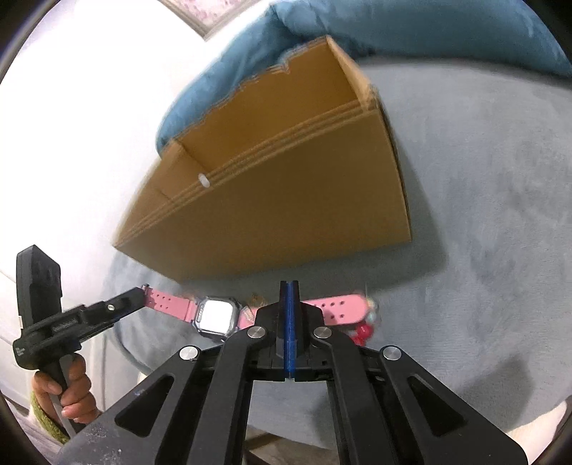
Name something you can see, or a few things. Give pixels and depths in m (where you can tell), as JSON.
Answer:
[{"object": "watch", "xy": [213, 317], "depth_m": 0.191}, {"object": "grey cushion", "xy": [483, 215]}, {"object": "box", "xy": [272, 200], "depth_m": 0.125}, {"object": "red trinket", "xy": [363, 333], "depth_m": 0.135}]

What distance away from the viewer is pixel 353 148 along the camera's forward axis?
0.292ft

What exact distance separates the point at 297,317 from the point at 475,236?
14.1cm

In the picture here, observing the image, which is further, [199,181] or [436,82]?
[199,181]

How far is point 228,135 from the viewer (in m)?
0.325

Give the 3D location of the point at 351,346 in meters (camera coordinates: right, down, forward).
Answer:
(0.022, 0.042, 0.073)

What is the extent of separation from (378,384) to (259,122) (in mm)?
341

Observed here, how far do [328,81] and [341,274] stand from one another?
242 millimetres

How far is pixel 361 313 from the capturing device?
130mm

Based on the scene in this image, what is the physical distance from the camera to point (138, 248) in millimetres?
205

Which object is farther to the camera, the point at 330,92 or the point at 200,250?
the point at 330,92

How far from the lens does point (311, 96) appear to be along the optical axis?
0.847 feet

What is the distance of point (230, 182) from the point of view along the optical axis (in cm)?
11.2

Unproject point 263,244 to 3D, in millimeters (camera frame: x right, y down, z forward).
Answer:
(-23, 8, 174)

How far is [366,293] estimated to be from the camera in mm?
151

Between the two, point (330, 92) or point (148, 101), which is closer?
point (330, 92)

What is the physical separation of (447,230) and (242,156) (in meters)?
0.335

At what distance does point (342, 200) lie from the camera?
120 mm
